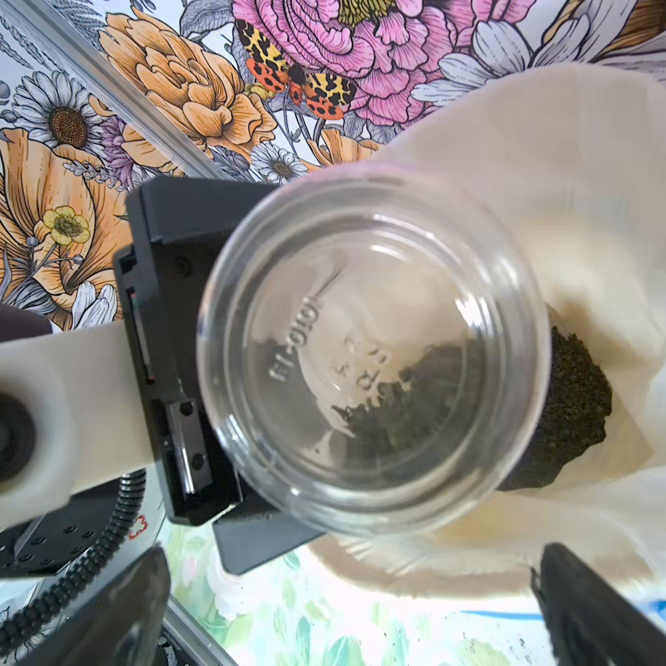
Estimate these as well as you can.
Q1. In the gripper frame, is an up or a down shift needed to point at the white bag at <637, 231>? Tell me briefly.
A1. Move up.

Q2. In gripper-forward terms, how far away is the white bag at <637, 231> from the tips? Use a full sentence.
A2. Moving straight along its axis, the tool tip reaches the level of the white bag at <637, 231> after 6.7 in.

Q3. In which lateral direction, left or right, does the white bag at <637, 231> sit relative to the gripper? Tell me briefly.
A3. The white bag at <637, 231> lies to the gripper's right.

